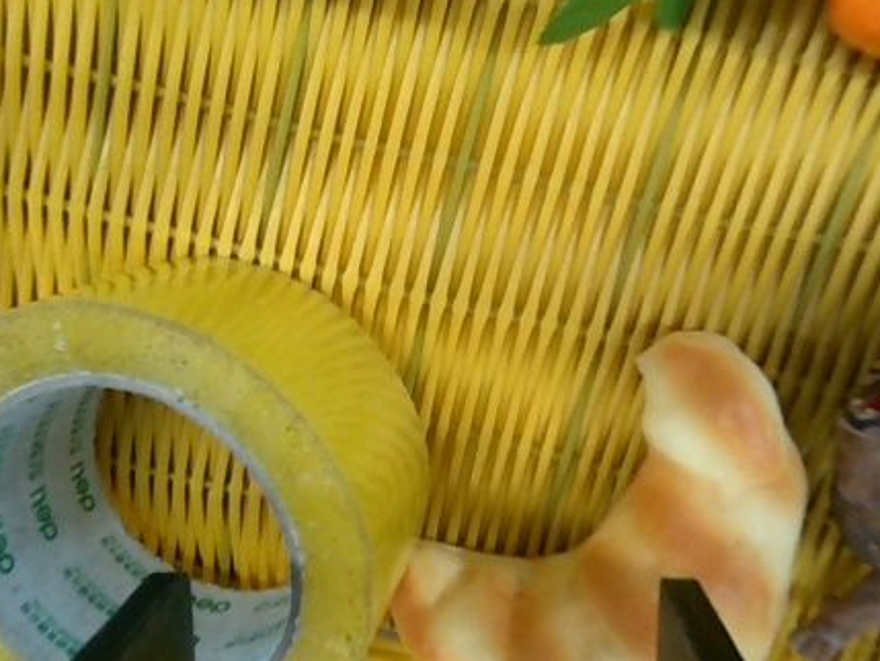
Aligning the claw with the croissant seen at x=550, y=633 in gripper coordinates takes 2.7 cm to the right and 2.3 cm down.
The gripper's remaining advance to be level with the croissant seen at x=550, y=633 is 2.6 cm.
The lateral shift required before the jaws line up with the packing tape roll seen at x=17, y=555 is 9.9 cm to the left.
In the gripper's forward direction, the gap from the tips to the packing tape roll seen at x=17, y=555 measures 2.3 cm.
